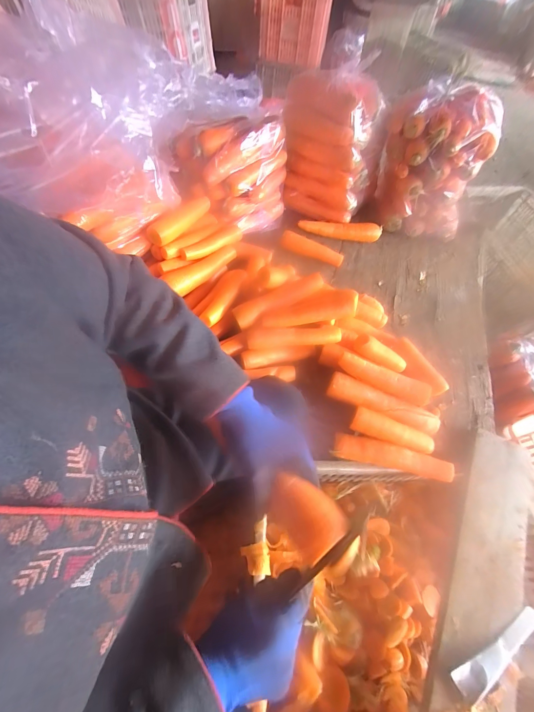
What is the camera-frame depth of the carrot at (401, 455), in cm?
54.1
